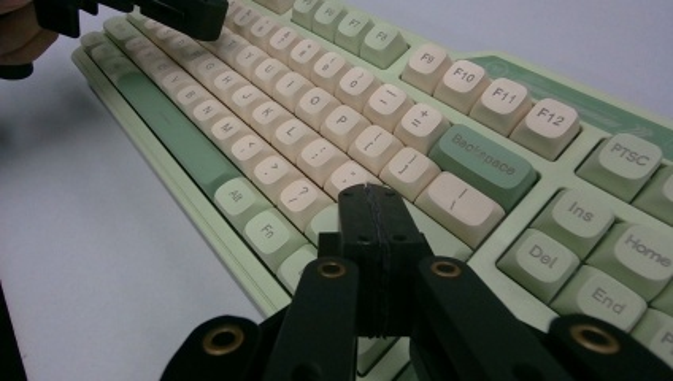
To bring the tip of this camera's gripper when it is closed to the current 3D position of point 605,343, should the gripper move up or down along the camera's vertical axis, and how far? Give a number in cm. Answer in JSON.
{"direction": "down", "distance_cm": 1.7}

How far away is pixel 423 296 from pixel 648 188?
0.098 m

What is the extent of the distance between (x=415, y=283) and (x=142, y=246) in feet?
0.508

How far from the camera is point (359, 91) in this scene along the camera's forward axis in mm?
155

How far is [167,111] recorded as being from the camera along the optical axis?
182mm

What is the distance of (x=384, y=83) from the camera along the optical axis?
0.163 m

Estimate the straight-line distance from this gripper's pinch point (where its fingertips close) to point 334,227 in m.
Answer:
0.020

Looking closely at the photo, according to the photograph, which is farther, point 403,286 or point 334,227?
point 334,227

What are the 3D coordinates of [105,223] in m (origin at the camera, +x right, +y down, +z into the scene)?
(-0.125, 0.018, 0.187)

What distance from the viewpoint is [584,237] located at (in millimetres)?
105

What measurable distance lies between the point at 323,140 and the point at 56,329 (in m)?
0.151

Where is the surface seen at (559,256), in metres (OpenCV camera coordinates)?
(0.069, 0.021, 0.106)

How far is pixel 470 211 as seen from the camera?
11.9 centimetres

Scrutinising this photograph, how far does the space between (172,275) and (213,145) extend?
0.065 meters

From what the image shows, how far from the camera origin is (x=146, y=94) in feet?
0.636

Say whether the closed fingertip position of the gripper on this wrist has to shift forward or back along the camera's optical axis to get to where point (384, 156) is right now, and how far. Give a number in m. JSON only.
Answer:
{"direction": "forward", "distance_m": 0.027}

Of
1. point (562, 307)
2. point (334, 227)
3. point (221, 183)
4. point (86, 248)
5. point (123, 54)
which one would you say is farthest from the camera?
point (123, 54)

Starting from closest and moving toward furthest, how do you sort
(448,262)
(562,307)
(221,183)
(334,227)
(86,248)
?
1. (448,262)
2. (562,307)
3. (334,227)
4. (221,183)
5. (86,248)

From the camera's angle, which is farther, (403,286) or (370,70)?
(370,70)

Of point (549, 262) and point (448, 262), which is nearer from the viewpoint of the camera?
point (448, 262)

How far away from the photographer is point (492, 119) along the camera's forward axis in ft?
0.445

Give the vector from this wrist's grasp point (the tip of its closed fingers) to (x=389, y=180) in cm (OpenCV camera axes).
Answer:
(1.2, -1.0, 2.3)

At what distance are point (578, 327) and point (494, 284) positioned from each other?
2.39 inches

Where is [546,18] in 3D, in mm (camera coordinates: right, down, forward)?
(128, -104, 207)

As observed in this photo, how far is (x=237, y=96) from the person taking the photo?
17.6 centimetres

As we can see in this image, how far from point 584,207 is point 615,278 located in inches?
0.88

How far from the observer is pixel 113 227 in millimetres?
184
